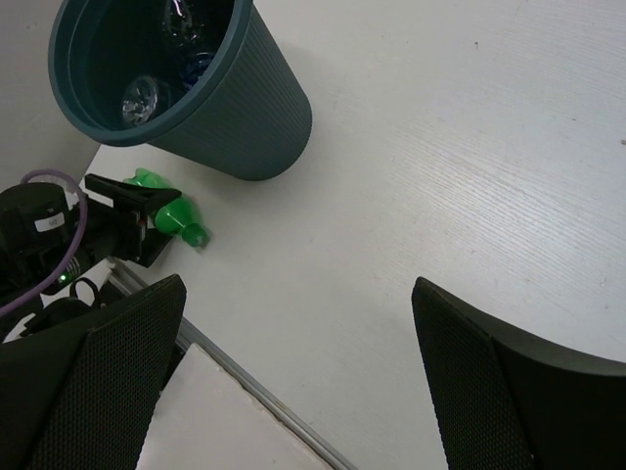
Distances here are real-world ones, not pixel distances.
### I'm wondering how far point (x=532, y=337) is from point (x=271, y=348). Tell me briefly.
Close to 46.5 cm.

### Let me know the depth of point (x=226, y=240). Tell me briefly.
I'd say 57.1 cm.

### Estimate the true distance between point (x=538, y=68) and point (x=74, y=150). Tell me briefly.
My estimate is 76.7 cm.

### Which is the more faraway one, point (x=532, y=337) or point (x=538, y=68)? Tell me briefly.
That would be point (x=538, y=68).

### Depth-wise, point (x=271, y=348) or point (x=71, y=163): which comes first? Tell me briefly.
Point (x=271, y=348) is closest.

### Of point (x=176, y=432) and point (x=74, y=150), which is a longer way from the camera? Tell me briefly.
Point (x=74, y=150) is the farther one.

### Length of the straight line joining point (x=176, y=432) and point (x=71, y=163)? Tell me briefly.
Just about 53.1 cm.

